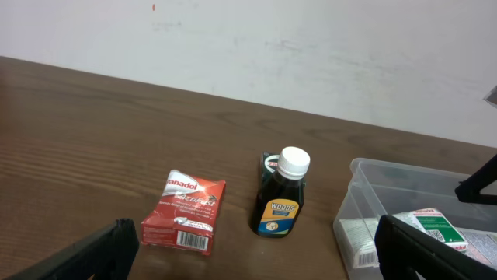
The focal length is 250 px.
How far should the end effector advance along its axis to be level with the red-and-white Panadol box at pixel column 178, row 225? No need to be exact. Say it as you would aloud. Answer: Eleven centimetres
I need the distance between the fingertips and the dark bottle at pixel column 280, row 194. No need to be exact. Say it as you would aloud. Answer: Seventeen centimetres
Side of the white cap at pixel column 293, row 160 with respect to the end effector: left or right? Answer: Right
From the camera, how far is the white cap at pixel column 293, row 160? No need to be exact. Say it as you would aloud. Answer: Twenty-five centimetres
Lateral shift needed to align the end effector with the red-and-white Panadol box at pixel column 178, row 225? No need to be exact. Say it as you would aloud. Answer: Seven centimetres left
